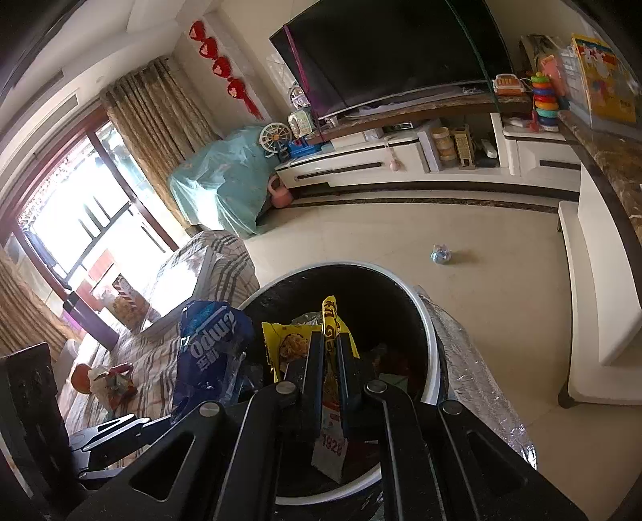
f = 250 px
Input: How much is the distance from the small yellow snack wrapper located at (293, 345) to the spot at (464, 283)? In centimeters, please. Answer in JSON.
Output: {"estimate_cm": 74}
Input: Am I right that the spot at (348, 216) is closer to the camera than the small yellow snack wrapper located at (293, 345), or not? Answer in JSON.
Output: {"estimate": false}
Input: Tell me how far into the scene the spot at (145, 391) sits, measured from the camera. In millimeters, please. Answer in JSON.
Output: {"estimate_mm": 260}
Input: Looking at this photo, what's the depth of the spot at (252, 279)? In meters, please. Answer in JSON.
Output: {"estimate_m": 0.49}
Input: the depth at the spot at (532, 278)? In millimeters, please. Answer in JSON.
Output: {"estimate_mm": 576}
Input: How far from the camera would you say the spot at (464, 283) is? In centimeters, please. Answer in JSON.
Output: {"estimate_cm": 71}
